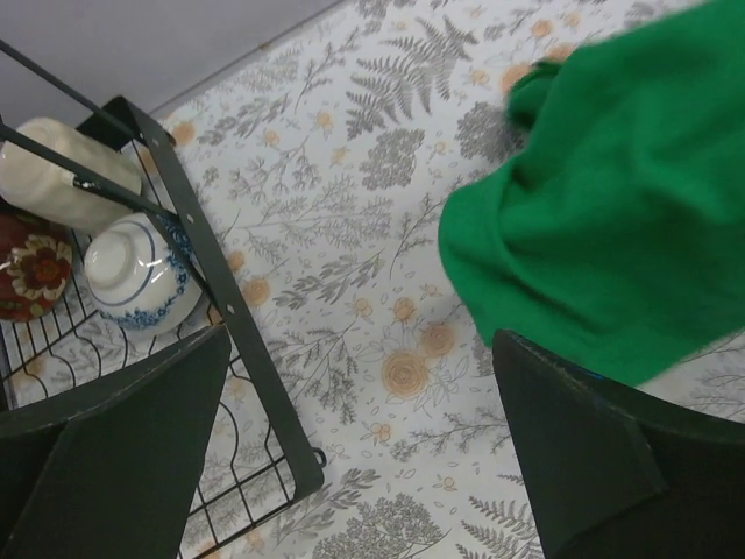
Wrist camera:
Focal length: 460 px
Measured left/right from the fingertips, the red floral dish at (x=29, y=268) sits 326 mm left.
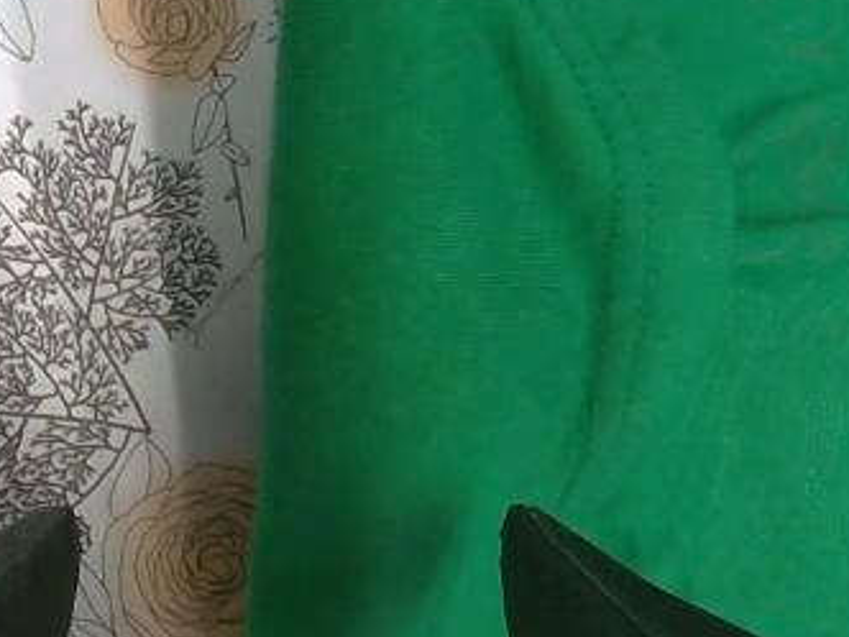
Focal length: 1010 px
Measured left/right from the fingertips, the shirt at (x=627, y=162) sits 62 mm right.
